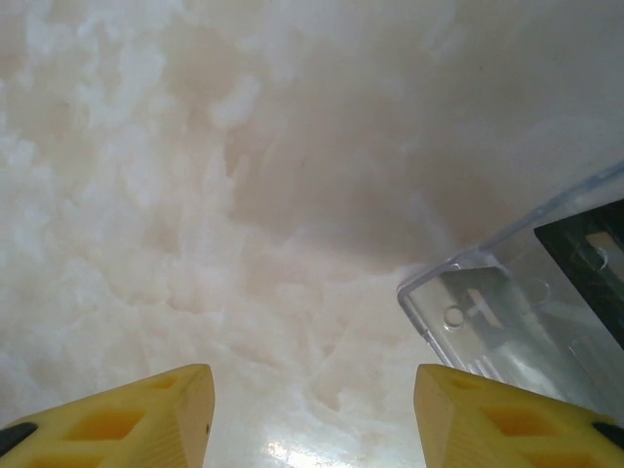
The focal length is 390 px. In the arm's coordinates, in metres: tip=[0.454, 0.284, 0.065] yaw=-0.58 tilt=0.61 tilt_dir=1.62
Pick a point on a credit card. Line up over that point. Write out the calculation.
Credit card: at (590, 249)
Spot straight below the gripper: (365, 338)
Gap right in the picture ≈ 0.070 m
Gap up in the picture ≈ 0.032 m
Picture right, in the arm's axes = (cos(yaw), sin(yaw)) = (cos(-0.58), sin(-0.58)) = (0.836, -0.548)
Picture up, in the arm's axes = (-sin(yaw), cos(yaw)) = (0.548, 0.836)
Move = gap right × picture right + gap up × picture up = 0.070 × (0.836, -0.548) + 0.032 × (0.548, 0.836) = (0.076, -0.012) m
Goal = tip + move = (0.454, 0.284) + (0.076, -0.012) = (0.530, 0.272) m
Distance to move = √(0.076² + (-0.012)²) = 0.077 m
Lined up already (within 0.02 m)? 0.077 ≥ 0.02, so no
